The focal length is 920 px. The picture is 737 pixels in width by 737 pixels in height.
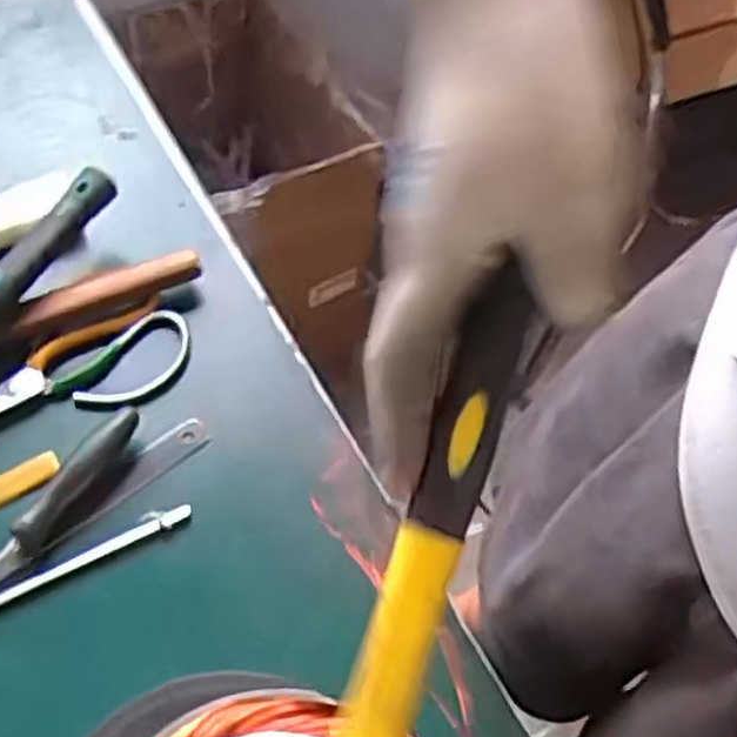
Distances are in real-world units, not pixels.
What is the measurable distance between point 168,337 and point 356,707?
361mm

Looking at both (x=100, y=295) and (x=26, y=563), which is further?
(x=100, y=295)

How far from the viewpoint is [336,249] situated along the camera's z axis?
1.30m

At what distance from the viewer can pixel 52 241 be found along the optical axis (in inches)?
22.92

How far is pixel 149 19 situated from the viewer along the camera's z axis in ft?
4.09

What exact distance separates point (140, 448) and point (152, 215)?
193 mm

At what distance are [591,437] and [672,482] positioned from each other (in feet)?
0.48

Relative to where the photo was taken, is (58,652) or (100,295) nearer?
(58,652)

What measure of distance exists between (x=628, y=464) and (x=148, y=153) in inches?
16.77

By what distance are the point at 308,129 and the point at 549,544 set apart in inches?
34.30

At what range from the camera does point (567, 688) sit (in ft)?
2.31

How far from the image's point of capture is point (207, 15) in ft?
4.17

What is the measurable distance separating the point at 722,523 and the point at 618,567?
0.09 metres

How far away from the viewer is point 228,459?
0.57 metres

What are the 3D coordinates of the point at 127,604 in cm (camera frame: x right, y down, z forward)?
(-14.0, 13.7, 51.5)

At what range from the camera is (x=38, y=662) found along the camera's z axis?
0.48 metres

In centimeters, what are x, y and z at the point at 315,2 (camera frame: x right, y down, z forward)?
(-9.1, -56.5, 153.4)

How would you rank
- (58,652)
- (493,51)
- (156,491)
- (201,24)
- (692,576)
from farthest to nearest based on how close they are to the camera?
(201,24)
(156,491)
(58,652)
(692,576)
(493,51)

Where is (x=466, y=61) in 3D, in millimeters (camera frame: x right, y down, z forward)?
(25, -83, 274)

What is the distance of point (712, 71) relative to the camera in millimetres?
1282

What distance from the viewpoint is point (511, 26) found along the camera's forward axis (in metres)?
0.27

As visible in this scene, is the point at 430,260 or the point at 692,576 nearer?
the point at 430,260

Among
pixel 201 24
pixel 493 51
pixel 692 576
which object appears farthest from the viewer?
pixel 201 24
